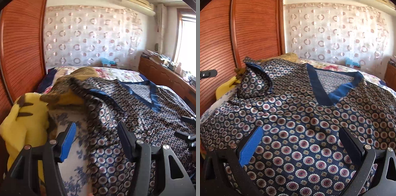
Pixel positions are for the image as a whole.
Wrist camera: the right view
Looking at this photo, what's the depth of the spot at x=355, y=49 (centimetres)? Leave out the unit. 145.2
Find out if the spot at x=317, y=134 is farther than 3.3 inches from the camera yes
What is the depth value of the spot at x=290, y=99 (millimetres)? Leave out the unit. 230
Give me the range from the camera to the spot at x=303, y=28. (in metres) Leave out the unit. 1.648
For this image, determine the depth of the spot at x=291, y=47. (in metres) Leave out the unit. 2.054
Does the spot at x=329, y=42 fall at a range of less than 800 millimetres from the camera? no
